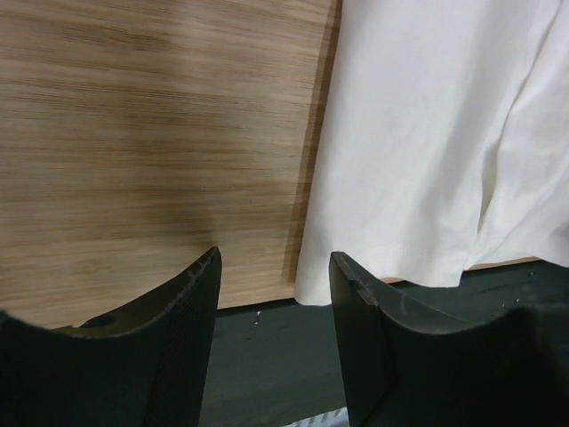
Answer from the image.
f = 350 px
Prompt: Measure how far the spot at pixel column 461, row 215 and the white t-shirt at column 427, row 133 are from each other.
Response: 0.049 m.

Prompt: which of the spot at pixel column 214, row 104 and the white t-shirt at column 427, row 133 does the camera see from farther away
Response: The white t-shirt at column 427, row 133.

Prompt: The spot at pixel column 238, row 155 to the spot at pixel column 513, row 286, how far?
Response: 0.252 m.

